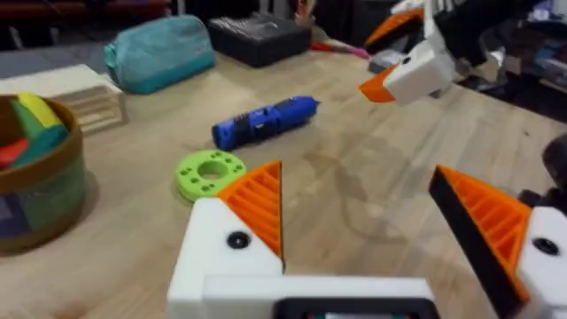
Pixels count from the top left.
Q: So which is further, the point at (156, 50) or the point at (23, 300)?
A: That's the point at (156, 50).
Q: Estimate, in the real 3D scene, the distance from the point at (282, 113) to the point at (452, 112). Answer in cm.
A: That's roughly 42.3 centimetres.
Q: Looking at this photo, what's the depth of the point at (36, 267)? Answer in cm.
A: 29.5 centimetres or so.
